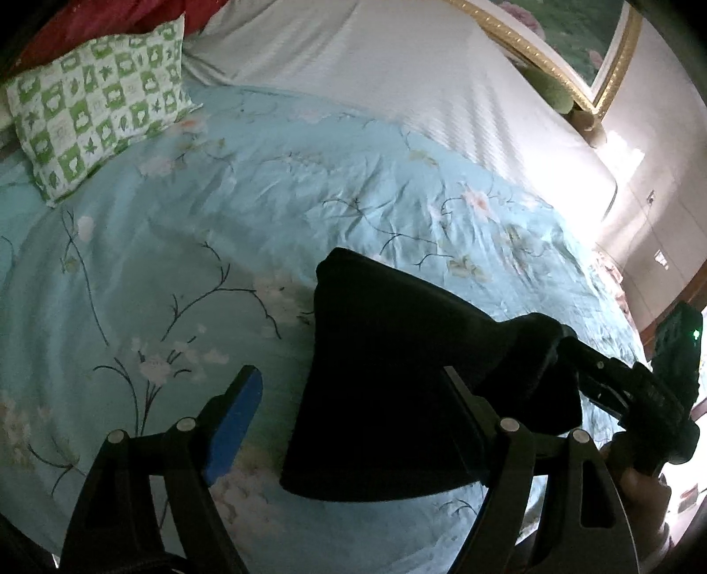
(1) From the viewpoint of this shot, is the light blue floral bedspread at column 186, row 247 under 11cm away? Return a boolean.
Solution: false
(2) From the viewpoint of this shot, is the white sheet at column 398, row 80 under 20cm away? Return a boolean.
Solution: false
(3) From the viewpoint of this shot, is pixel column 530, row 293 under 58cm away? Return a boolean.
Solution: true
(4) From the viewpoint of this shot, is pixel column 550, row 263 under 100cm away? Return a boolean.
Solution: true
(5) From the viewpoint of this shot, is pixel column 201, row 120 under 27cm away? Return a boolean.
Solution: false
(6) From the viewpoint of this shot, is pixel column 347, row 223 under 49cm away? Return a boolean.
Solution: true
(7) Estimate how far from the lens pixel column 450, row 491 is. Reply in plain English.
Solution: The distance between the lens and pixel column 450, row 491 is 18.0cm.
